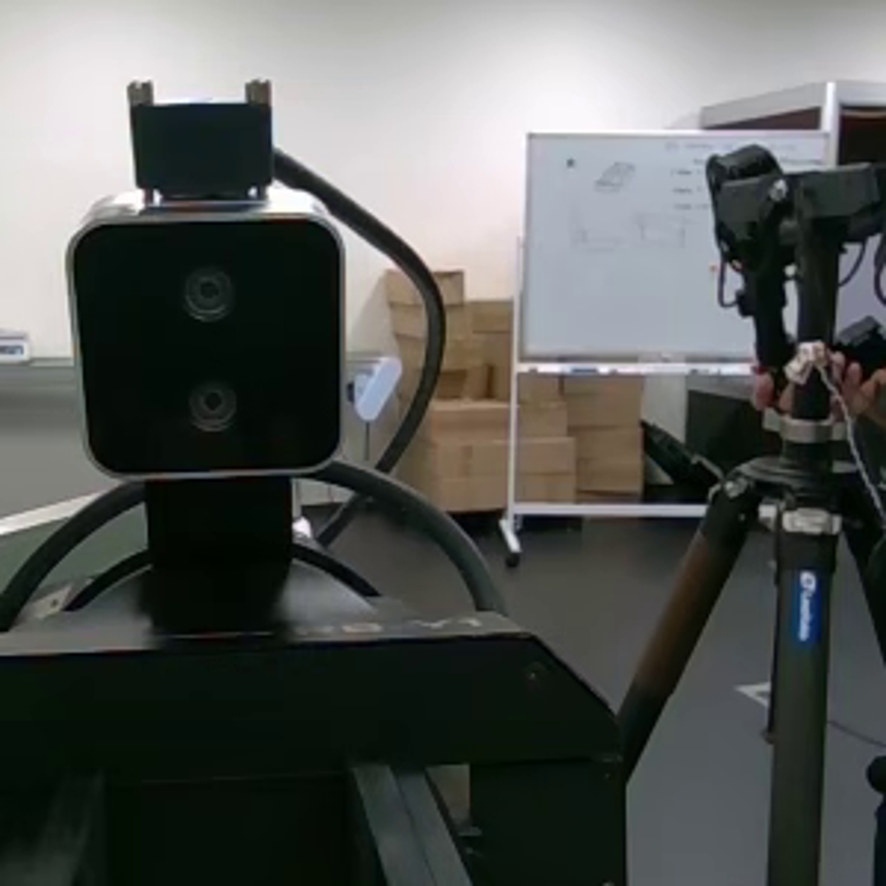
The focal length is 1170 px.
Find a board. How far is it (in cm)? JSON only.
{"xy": [609, 243], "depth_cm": 510.8}
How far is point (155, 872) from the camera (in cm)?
16.5
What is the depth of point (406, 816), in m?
0.14
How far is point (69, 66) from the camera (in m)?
5.35
